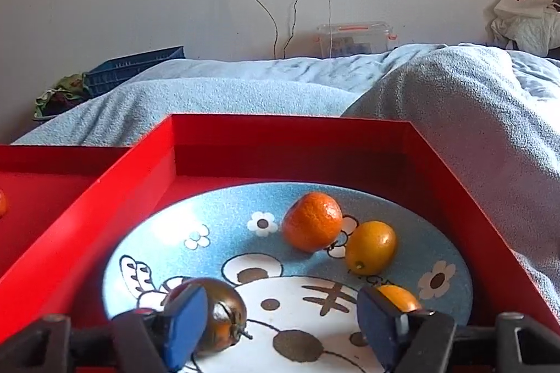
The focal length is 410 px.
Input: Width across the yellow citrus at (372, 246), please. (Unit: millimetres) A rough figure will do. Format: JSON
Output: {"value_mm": 31}
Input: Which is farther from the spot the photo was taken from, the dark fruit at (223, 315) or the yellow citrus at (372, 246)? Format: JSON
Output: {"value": "yellow citrus"}
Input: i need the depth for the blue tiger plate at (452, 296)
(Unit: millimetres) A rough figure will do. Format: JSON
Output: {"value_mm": 203}
